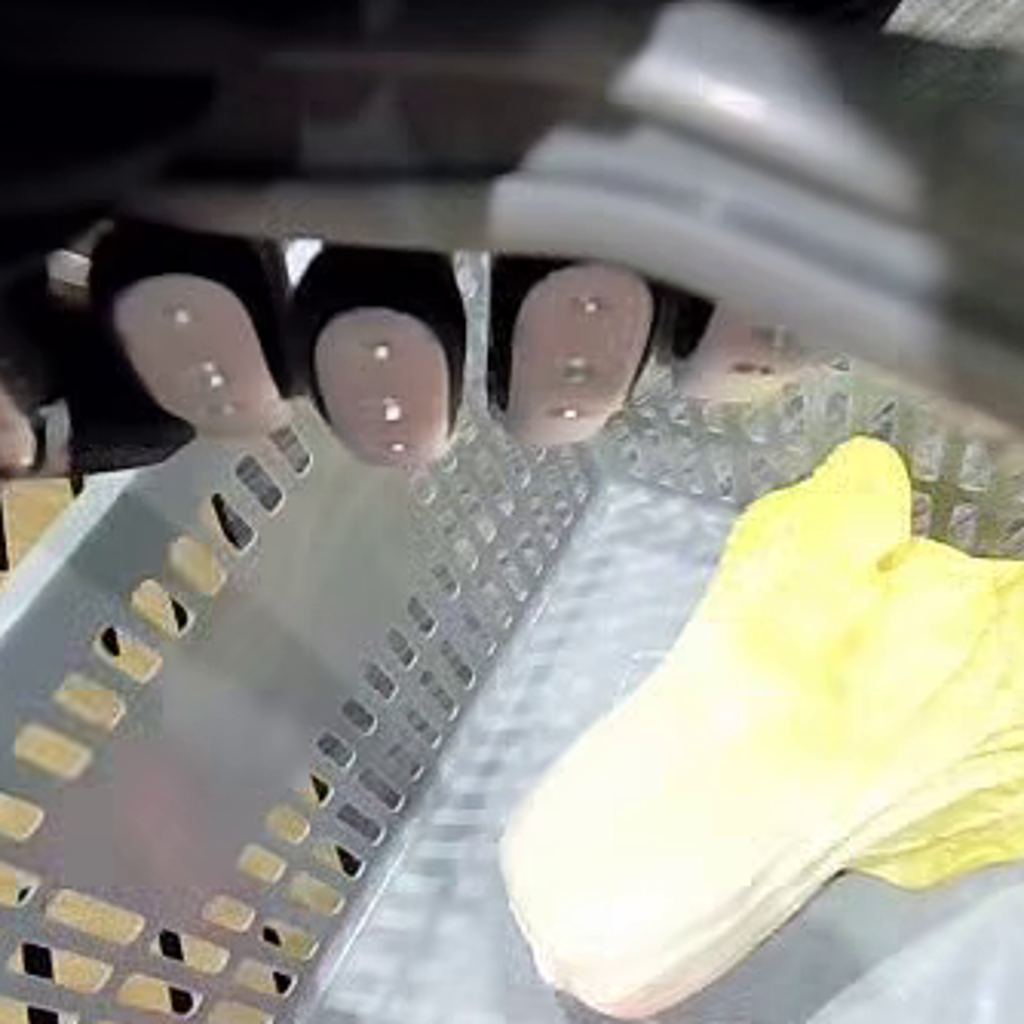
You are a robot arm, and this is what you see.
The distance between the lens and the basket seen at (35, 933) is 20 centimeters.
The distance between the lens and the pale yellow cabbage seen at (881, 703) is 25 centimeters.
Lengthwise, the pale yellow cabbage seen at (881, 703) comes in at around 16 centimeters.
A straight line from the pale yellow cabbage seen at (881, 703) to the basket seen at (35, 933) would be 22 centimeters long.
